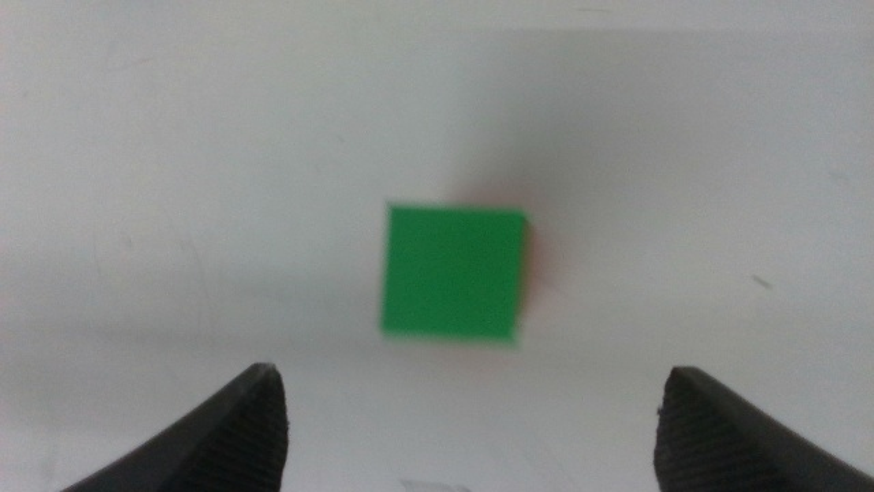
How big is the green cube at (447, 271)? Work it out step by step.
True size: about 4.6 cm
Edge pixels: (387, 268), (521, 275)
Apparent size = sqrt((521 - 387)^2 + (275 - 268)^2) = 134 px
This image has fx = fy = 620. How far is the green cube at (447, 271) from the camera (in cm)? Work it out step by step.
Depth = focal length * true size / apparent size = 620 * 4.6 / 134 = 21.3 cm
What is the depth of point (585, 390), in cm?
30.1
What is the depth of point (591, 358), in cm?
30.1
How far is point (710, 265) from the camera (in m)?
0.295
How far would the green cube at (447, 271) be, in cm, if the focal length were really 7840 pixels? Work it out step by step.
Depth = focal length * true size / apparent size = 7840 * 4.6 / 134 = 269.1 cm
